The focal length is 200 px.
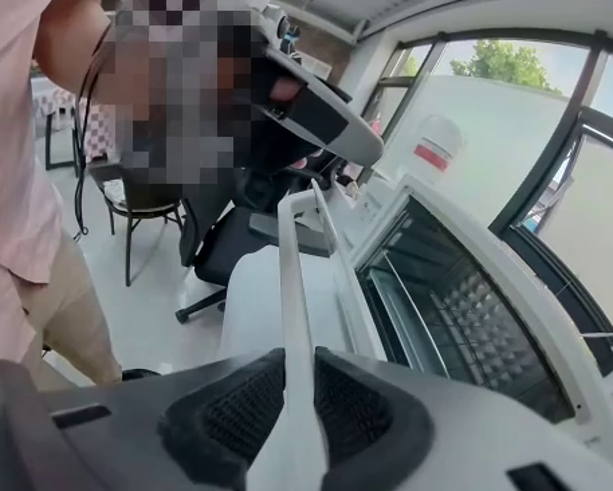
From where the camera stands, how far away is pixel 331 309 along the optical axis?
386 mm

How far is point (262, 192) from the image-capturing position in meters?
1.09

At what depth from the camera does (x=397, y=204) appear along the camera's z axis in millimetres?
298

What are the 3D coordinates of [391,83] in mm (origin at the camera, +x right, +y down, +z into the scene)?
(1128, -2148, 2189)

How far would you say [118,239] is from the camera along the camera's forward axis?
1015 mm

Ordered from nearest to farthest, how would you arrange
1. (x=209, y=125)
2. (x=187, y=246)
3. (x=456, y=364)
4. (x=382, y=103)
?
(x=209, y=125) → (x=456, y=364) → (x=187, y=246) → (x=382, y=103)

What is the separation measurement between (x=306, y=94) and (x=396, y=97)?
293.2 cm

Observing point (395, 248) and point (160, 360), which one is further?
point (160, 360)

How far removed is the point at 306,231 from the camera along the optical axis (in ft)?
1.69

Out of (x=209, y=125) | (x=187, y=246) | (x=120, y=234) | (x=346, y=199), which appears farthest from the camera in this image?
(x=346, y=199)

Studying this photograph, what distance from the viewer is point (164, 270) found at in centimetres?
102.1

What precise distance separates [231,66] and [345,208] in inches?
77.85

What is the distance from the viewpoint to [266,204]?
1.09 metres

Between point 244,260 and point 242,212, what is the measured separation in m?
0.66

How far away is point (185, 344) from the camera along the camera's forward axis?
0.79 metres

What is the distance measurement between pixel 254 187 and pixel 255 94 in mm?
1055

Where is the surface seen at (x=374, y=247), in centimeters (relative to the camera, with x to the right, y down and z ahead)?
(11.8, 0.3, 34.2)

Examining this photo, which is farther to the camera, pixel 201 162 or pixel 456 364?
pixel 456 364

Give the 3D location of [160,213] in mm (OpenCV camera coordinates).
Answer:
(-679, -150, 818)

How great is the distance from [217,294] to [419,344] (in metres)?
0.83

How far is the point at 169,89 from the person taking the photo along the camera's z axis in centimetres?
7.9

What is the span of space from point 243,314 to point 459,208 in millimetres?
338

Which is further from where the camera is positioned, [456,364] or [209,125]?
[456,364]
